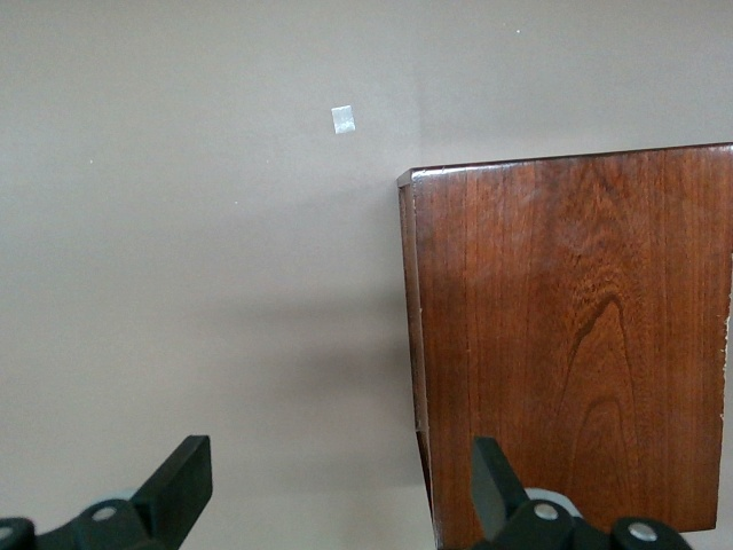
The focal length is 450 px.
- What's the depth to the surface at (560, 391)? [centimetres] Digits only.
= 37.8
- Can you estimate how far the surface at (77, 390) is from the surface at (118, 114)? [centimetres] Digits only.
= 37.0
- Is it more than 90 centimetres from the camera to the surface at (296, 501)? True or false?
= false
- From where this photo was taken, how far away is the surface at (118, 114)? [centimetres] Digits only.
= 53.8
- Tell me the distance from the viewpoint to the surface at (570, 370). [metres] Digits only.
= 0.374
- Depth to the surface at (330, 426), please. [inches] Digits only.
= 23.9
